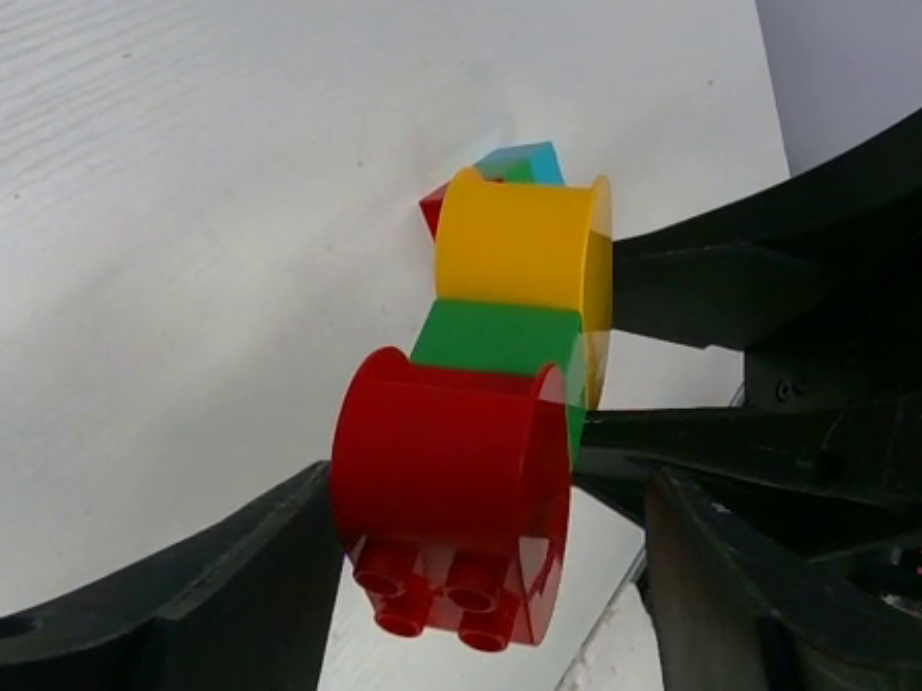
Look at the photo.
- fingertip-to-green brick at 469,335 distance: 3.0 cm
